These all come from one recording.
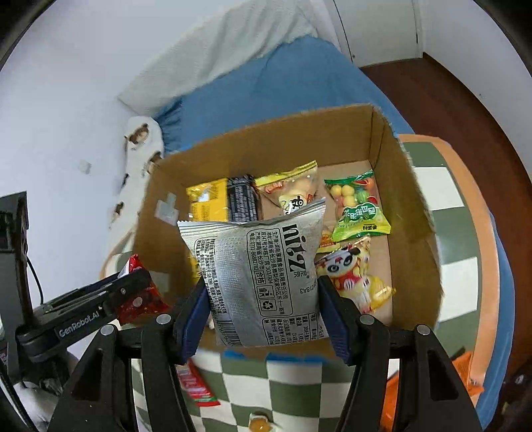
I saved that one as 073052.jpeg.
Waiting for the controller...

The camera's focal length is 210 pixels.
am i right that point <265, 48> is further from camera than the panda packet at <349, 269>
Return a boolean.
True
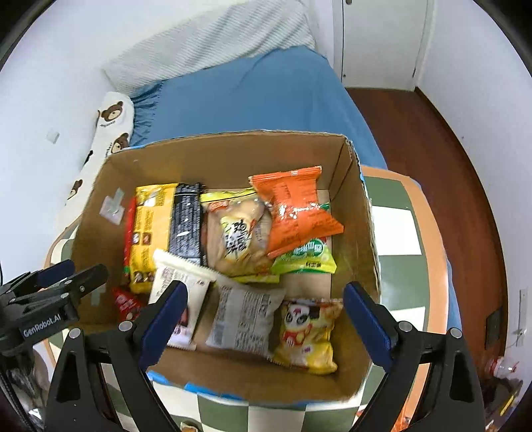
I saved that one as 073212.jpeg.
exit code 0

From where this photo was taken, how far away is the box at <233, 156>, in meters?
The depth is 0.235m.
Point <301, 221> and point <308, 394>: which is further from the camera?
Point <301, 221>, by depth.
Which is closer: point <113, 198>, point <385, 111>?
Point <113, 198> is closest.
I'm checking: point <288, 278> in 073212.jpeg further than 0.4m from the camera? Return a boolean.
False
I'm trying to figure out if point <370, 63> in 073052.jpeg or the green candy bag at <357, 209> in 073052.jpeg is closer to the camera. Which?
That's the green candy bag at <357, 209> in 073052.jpeg.
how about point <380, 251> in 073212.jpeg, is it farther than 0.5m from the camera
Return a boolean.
False
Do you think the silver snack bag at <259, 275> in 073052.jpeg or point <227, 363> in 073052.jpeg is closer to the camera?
The silver snack bag at <259, 275> in 073052.jpeg, it seems.
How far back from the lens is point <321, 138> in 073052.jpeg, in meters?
Somewhere near 0.242m.
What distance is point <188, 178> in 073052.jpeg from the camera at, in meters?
0.328m or so.
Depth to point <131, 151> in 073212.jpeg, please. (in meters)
About 0.225m from the camera.
